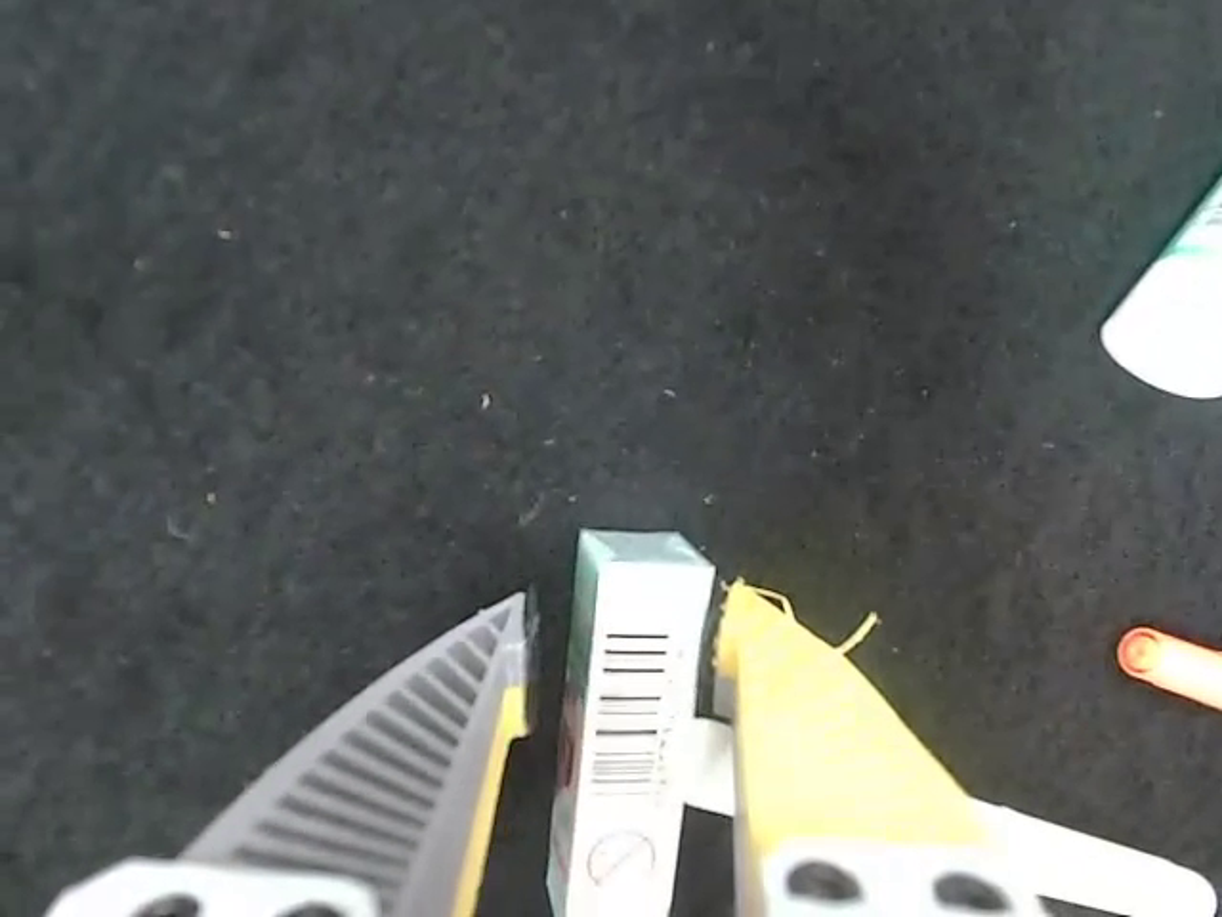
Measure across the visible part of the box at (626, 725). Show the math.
Real size: about 1.8 cm
Edge pixels: (562, 719), (690, 731)
Size in pixels = sqrt((690 - 562)^2 + (731 - 719)^2) = 129 px
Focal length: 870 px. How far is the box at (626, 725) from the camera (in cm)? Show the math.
Distance = focal length * real size / size in pixels = 870 * 1.8 / 129 = 12.1 cm
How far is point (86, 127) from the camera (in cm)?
10.2
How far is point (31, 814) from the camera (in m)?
0.116
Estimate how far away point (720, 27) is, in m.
0.122
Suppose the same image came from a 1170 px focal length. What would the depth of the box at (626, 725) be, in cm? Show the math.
Distance = focal length * real size / size in pixels = 1170 * 1.8 / 129 = 16.3 cm
